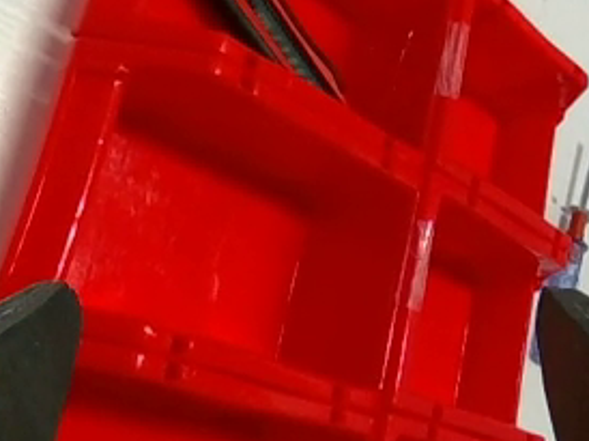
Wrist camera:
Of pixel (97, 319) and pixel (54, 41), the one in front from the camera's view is pixel (97, 319).
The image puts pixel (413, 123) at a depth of 43.7cm.
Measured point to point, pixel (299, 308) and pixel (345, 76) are 13.8cm apart.
